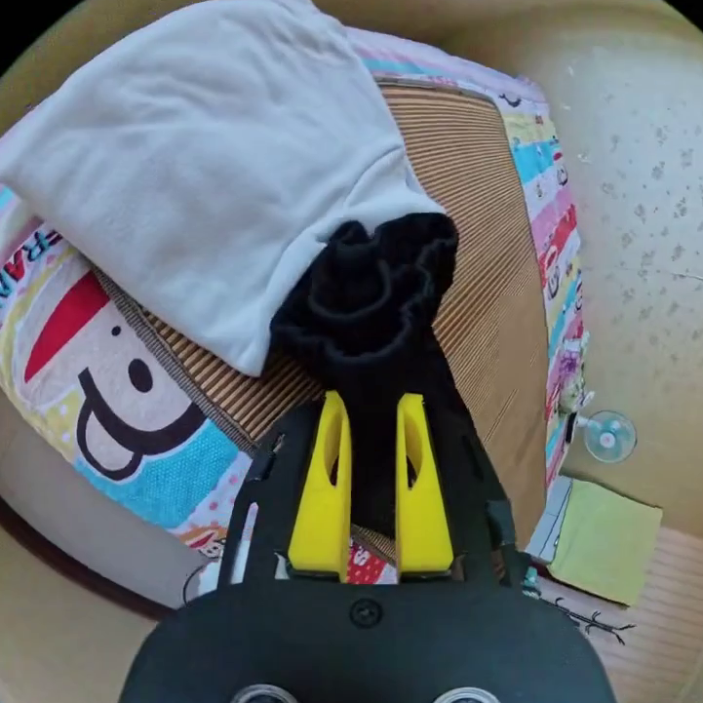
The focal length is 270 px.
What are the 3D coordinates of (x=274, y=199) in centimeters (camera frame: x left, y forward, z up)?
(6.4, 20.7, 12.6)

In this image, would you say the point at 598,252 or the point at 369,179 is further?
the point at 598,252

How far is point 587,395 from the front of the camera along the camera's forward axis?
3.535 ft

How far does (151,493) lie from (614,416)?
2.08 metres

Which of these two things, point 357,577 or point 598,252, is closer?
point 357,577

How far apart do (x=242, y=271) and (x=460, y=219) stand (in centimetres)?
37.6

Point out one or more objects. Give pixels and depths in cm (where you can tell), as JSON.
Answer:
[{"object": "striped bamboo mat", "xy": [477, 244]}, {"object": "small fan", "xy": [610, 435], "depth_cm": 116.5}, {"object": "black pants", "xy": [365, 301]}, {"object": "white garment", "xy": [199, 165]}]

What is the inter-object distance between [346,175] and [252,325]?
166mm

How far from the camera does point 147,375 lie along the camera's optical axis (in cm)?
20.1

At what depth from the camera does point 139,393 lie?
19.6 cm

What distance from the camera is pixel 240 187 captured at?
18.6 centimetres

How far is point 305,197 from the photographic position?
0.23m

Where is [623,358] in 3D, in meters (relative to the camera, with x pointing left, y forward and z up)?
(-1.587, 1.123, 0.043)

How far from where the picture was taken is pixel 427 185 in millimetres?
364

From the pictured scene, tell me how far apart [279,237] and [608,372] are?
1939 millimetres

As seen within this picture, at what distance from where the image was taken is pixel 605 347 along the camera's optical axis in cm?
118.8

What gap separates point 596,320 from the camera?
45.58 inches

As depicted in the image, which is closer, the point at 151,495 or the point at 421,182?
the point at 151,495
